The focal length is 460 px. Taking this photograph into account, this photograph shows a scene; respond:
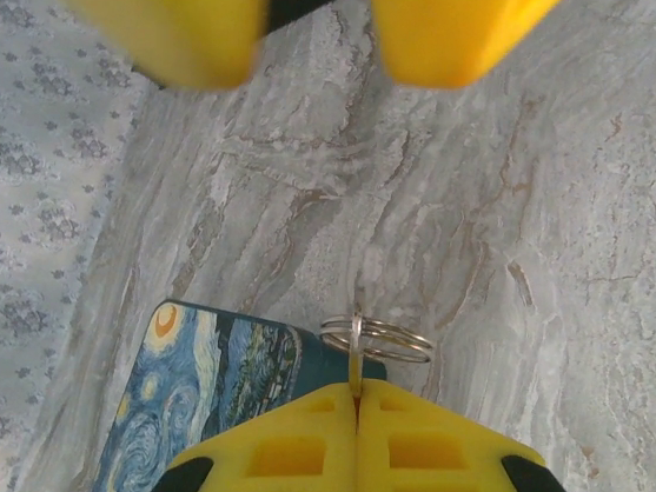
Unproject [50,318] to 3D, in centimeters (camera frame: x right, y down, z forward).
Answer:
(-32.3, 8.4, 54.4)

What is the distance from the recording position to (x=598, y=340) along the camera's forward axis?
0.19 metres

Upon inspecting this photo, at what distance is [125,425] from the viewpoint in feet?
0.82

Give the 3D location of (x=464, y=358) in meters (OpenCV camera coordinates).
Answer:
(0.068, 0.055, 0.227)

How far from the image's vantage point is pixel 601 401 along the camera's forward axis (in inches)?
7.27

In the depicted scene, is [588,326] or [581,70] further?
[581,70]

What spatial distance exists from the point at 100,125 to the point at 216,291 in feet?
1.23

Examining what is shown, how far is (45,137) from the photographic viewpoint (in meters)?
0.56

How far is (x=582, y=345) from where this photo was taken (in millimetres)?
196

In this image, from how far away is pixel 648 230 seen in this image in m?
0.20

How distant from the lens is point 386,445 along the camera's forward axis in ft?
0.22

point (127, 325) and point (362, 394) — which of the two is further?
point (127, 325)

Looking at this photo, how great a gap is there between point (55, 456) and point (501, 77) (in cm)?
48.2

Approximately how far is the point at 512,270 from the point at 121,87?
23.71 inches

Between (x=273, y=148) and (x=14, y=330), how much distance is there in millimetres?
373

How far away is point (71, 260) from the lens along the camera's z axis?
1.861 feet

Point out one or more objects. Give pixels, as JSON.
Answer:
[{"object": "key ring", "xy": [376, 337]}]

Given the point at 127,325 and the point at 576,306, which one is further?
the point at 127,325
